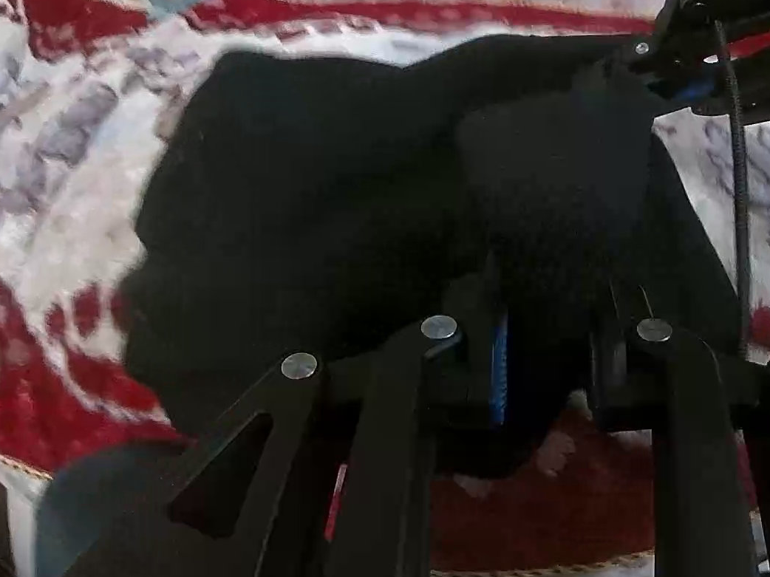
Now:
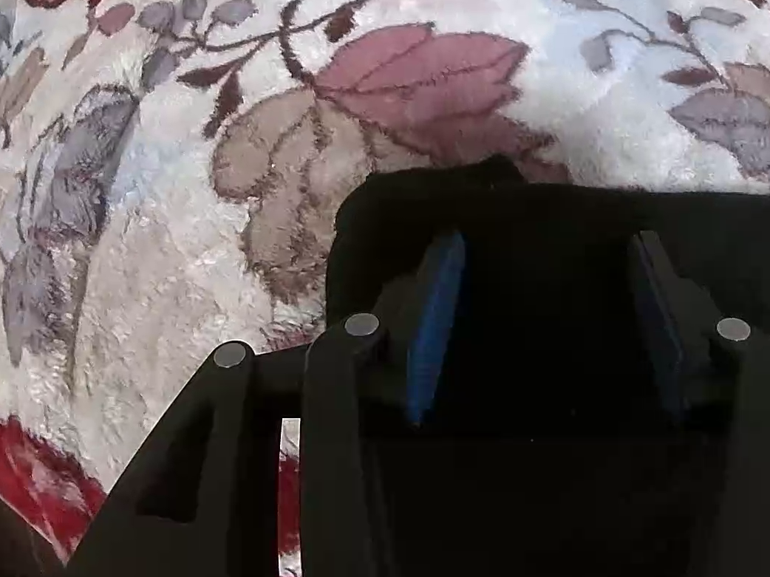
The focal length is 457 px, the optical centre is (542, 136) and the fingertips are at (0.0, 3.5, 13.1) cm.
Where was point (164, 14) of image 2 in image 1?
[140, 54]
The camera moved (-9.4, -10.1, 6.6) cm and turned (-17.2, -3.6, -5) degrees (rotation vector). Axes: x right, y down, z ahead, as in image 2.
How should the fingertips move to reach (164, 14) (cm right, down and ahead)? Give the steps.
In image 1: (140, 54)
Lens distortion: too large to triangulate
Depth ≈ 16.9 cm
Right of the camera ≈ -19.5 cm
Down from the camera ≈ -6.3 cm
From the fingertips = (right, down, depth) − fingertips = (-19.5, -6.3, 16.9) − (0.0, 3.5, 13.1) = (-19.5, -9.8, 3.8) cm
Between the fingers? no
